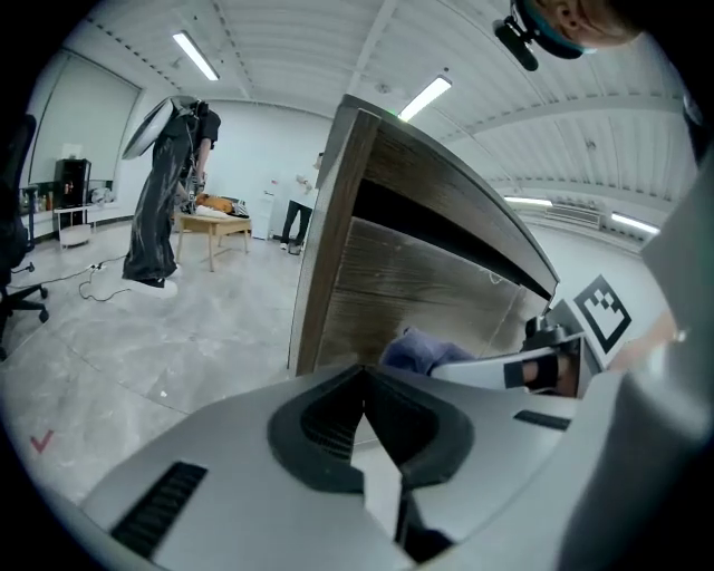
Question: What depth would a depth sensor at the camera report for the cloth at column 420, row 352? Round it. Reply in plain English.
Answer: The cloth at column 420, row 352 sits about 13 centimetres away.

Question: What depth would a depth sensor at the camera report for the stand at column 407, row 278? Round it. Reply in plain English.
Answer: The stand at column 407, row 278 sits about 16 centimetres away.

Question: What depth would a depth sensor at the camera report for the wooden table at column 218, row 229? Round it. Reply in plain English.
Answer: The wooden table at column 218, row 229 sits about 114 centimetres away.

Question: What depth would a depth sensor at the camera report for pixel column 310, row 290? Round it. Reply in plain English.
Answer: Pixel column 310, row 290 sits about 14 centimetres away.

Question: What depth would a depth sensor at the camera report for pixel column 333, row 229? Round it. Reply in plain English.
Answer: Pixel column 333, row 229 sits about 12 centimetres away.

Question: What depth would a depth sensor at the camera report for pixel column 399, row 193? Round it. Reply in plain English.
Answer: Pixel column 399, row 193 sits about 13 centimetres away.

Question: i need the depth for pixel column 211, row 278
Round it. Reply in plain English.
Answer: Approximately 113 centimetres.

